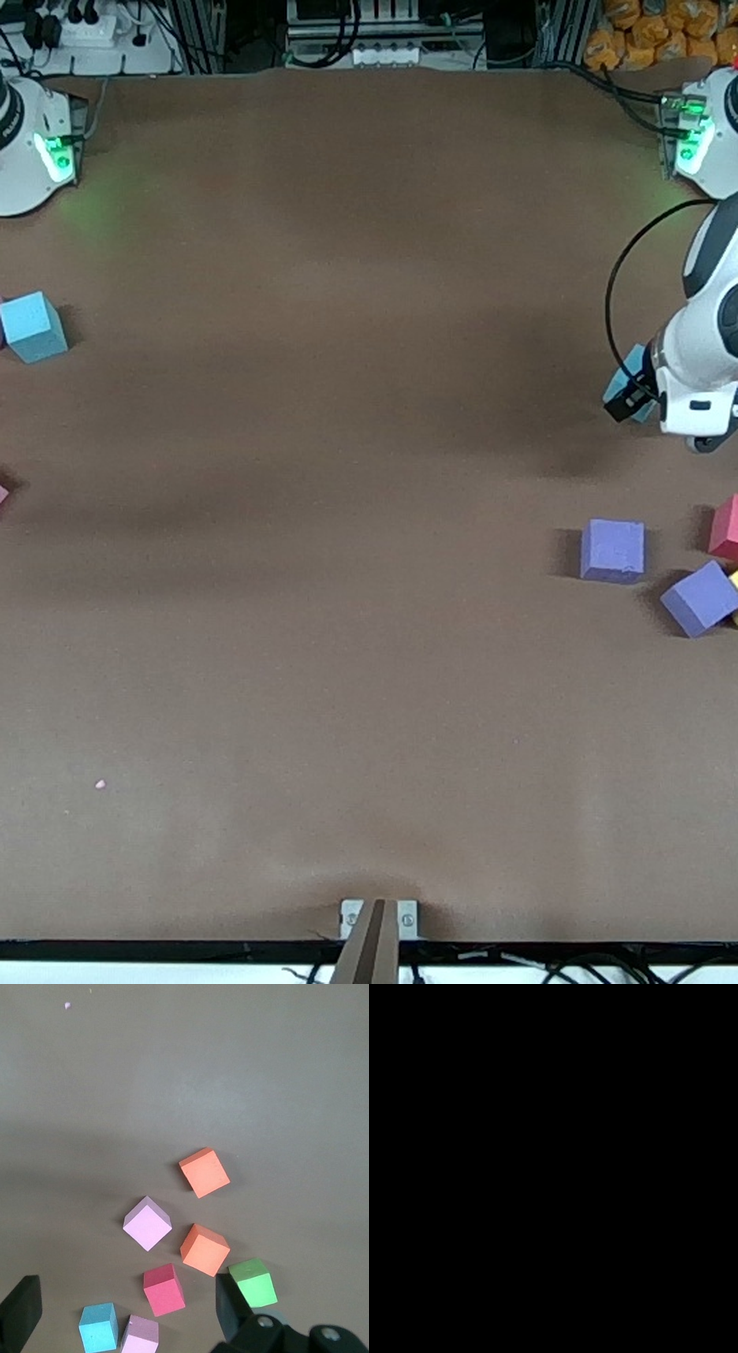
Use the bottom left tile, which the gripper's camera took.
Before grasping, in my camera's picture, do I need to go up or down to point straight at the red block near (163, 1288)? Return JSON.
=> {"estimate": "down"}
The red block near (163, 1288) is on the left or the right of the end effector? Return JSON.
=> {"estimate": "right"}
